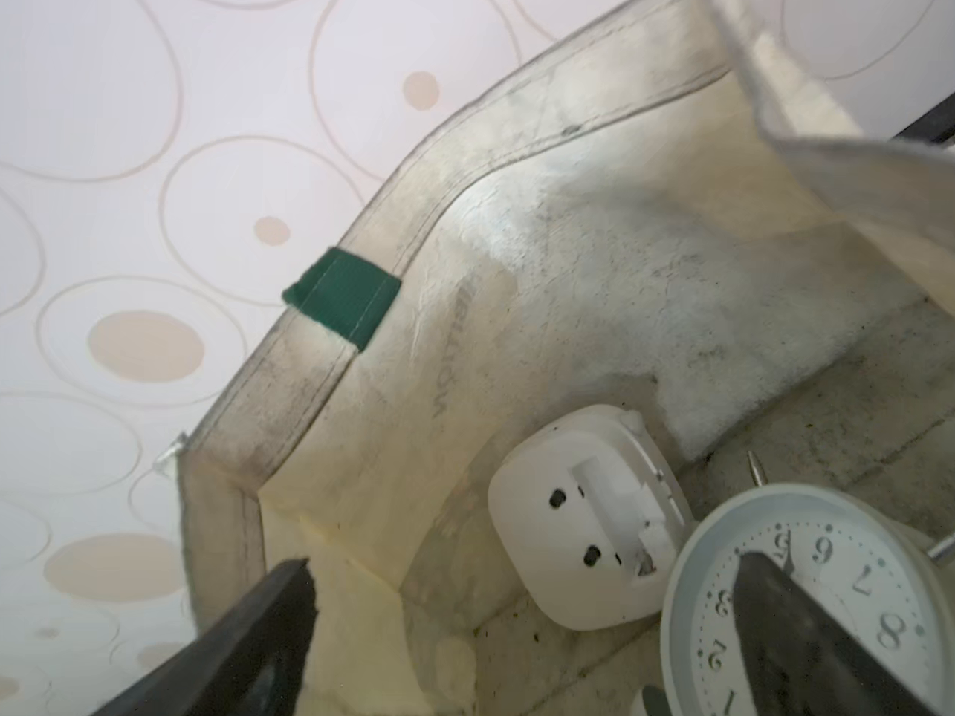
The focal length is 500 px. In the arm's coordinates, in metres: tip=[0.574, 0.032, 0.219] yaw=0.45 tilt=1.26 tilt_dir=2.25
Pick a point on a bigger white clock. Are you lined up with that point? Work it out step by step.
Bigger white clock: pixel (918, 610)
Where the gripper would land if it went straight down: (789, 689)
Gap right in the image: about 0.059 m
Gap up in the image: about 0.010 m
Image right, in the arm's axes = (cos(yaw), sin(yaw)) = (cos(0.45), sin(0.45)) = (0.900, 0.435)
Image up, in the arm's axes = (-sin(yaw), cos(yaw)) = (-0.435, 0.900)
Move = gap right * image right + gap up * image up = 0.059 * (0.900, 0.435) + 0.010 * (-0.435, 0.900) = (0.049, 0.035) m
New position = tip + move = (0.574, 0.032) + (0.049, 0.035) = (0.623, 0.067) m
Length of the move = sqrt(0.049^2 + 0.035^2) = 0.060 m
Lined up (within 0.02 m)? 0.060 >= 0.02, so no
